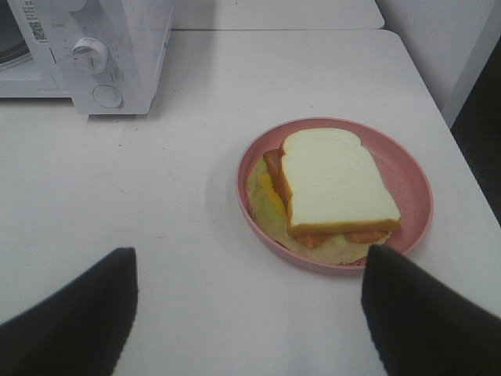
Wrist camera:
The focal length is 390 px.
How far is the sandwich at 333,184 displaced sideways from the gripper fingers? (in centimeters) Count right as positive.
9.0
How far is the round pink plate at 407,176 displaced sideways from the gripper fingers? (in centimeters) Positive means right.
18.7
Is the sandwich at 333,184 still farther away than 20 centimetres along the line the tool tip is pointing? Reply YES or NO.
YES
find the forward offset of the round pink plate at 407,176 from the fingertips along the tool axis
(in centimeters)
31.5
